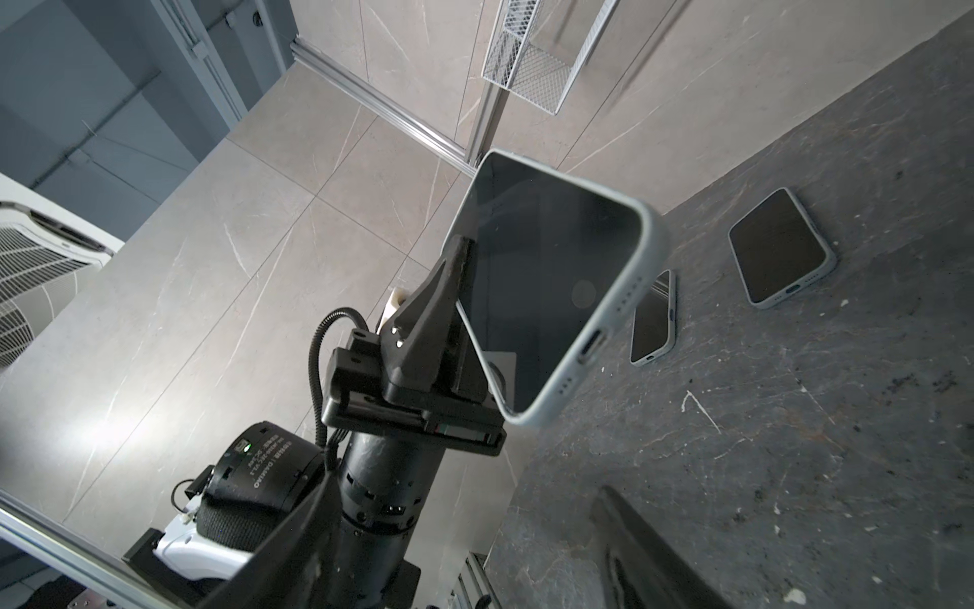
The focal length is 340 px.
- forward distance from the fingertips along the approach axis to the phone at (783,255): 27 cm
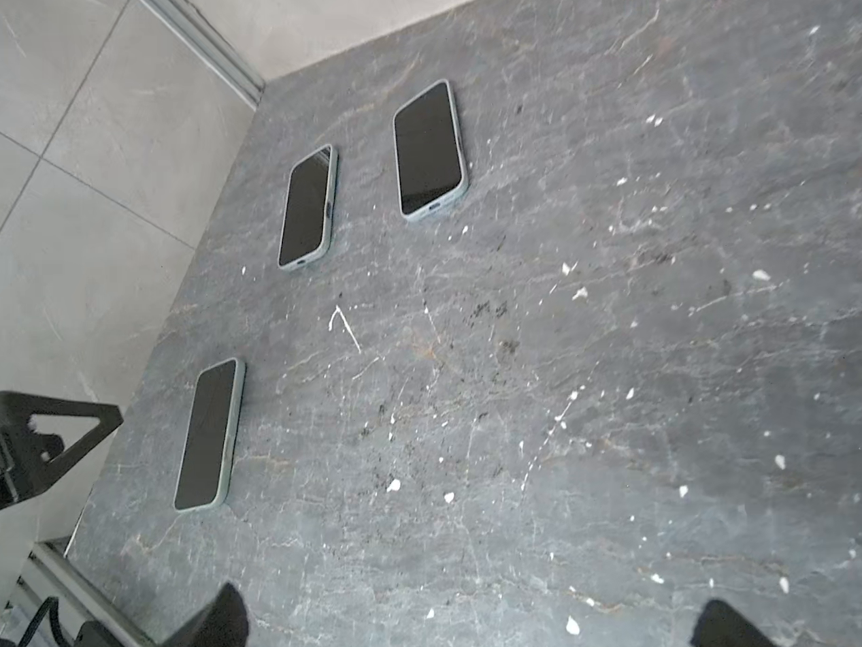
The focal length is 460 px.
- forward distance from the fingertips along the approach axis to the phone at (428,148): 44 cm
